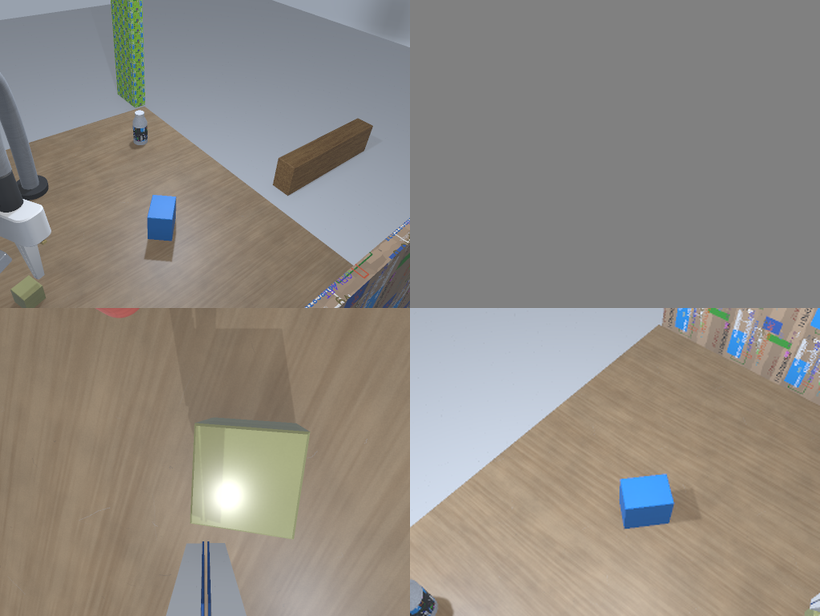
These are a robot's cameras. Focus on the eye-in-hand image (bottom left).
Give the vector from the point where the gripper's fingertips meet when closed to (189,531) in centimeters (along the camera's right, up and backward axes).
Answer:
(-1.0, -0.8, -6.7)

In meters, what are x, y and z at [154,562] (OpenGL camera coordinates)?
(-0.035, -0.069, -0.175)

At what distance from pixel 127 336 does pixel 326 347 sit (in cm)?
10.6

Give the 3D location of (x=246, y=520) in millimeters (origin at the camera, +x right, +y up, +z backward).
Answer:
(17, -24, -107)

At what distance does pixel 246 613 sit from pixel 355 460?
117 millimetres

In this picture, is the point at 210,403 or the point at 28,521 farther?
the point at 28,521

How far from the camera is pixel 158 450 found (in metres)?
0.156

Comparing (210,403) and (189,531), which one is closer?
(210,403)

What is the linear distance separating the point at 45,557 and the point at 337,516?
8.18 inches

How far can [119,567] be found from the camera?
18.3 centimetres

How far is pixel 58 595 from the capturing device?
0.202 metres

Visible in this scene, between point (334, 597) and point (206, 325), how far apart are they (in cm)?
17.2

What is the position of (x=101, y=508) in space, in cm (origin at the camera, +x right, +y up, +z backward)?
(-7.0, -3.1, -17.5)

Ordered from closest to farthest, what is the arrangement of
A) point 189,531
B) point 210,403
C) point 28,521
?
point 210,403, point 189,531, point 28,521

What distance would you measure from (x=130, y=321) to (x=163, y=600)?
181 mm

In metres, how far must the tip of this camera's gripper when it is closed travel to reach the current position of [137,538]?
0.091

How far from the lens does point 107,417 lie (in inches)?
6.25

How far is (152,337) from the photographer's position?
142 millimetres

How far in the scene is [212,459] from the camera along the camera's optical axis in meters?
0.104

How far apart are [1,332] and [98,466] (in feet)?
0.337

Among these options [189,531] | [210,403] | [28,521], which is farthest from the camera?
[28,521]

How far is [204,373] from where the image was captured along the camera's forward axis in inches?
5.53

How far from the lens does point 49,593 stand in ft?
0.668

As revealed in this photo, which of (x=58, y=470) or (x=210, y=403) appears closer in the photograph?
(x=210, y=403)

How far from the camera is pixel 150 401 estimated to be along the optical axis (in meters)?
0.151
